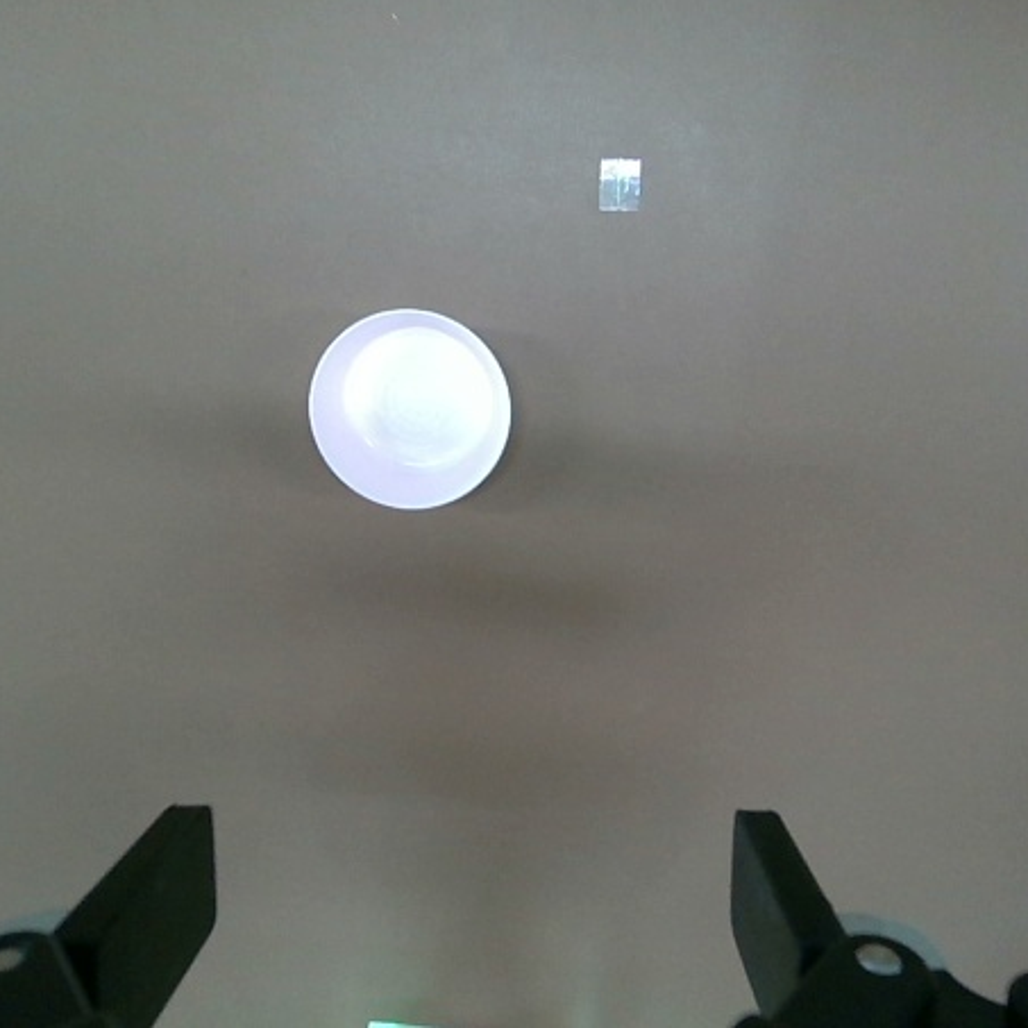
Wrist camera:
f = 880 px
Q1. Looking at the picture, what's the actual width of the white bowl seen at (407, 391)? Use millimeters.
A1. 124 millimeters

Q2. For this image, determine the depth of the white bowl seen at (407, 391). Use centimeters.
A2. 56.6 centimeters

